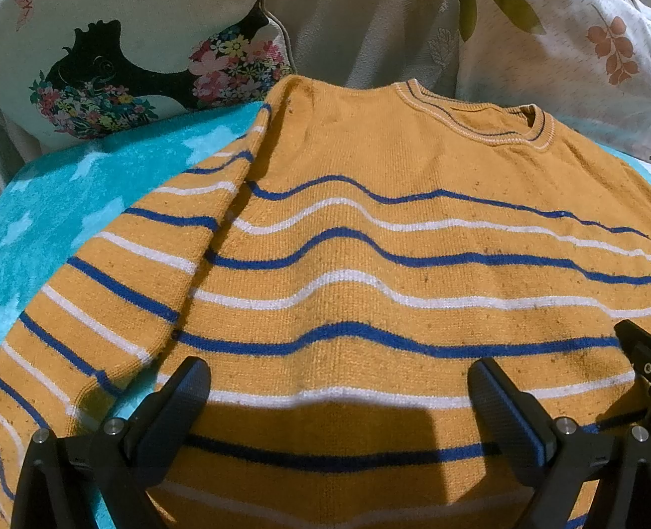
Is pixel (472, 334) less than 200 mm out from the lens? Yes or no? Yes
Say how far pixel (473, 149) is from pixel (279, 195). Approx. 139 mm
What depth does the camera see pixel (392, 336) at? Approx. 100 mm
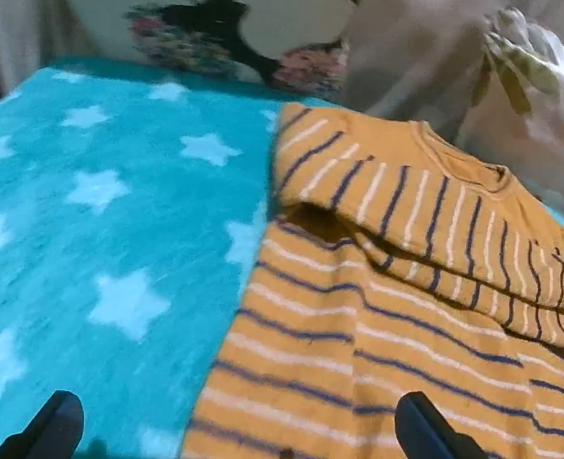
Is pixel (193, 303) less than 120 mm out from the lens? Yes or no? No
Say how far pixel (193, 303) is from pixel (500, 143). Approx. 418 mm
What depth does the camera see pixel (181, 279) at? Approx. 251 mm
